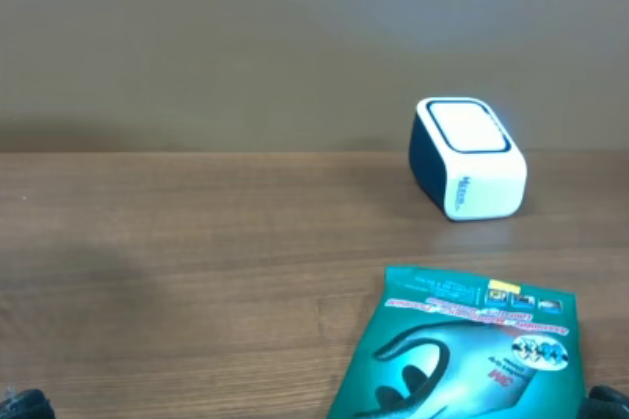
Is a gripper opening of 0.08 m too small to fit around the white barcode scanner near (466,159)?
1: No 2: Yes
2
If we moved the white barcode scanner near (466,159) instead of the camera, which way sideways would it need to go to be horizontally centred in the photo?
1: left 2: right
1
